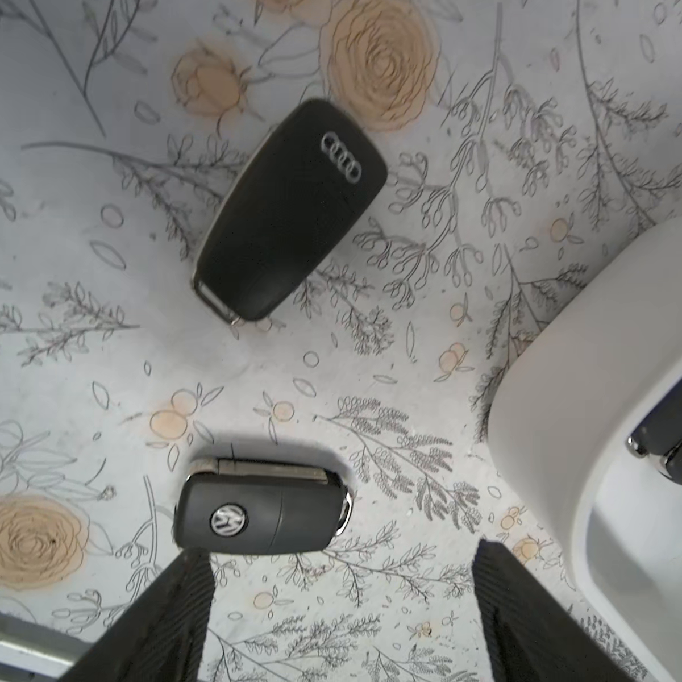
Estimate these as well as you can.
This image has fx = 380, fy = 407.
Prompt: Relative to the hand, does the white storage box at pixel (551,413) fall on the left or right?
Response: right

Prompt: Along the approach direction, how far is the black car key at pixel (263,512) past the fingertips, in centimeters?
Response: 4.1

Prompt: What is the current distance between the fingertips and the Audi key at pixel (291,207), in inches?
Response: 3.6

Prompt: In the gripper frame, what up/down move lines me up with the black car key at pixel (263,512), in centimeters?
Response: 3.1 down

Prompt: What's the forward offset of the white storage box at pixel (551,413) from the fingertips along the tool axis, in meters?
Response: 0.048

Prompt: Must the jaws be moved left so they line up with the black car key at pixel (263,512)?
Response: Yes

